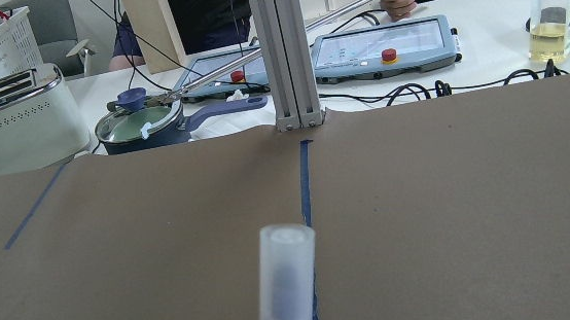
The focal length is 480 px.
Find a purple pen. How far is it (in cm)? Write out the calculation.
Location: (287, 245)
Endpoints: (259, 309), (311, 310)
Apparent size = sqrt((311 - 259)^2 + (310 - 309)^2) = 52 px
Physical size: about 1.6 cm
Depth = focal length * physical size / apparent size = 480 * 1.6 / 52 = 14.8 cm
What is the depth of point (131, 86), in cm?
126.4
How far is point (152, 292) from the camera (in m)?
0.490
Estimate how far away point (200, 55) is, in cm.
129.7
